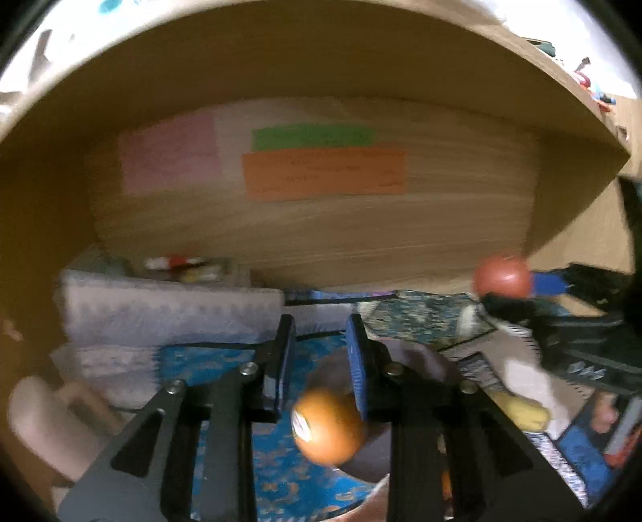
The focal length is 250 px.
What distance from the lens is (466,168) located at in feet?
1.002

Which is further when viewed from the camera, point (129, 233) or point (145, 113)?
point (129, 233)

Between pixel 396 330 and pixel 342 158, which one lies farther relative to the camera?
pixel 396 330

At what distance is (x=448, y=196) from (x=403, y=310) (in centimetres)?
19.2

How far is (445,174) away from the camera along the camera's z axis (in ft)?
1.008

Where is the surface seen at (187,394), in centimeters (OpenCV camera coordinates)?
(-4.3, 4.4, 6.2)

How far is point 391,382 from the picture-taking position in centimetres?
7.3

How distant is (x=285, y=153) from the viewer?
0.270 meters

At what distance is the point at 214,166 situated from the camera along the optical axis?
0.263 meters

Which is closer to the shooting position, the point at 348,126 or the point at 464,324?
the point at 348,126

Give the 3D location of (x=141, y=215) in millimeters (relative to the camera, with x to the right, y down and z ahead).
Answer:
(-245, -60, 268)

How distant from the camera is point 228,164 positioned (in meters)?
0.264

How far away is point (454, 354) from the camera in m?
0.294

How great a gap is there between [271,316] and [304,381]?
0.318ft

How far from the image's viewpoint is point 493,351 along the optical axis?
0.927ft

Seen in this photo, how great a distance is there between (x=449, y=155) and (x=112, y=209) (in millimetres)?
485

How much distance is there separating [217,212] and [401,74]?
0.885 feet
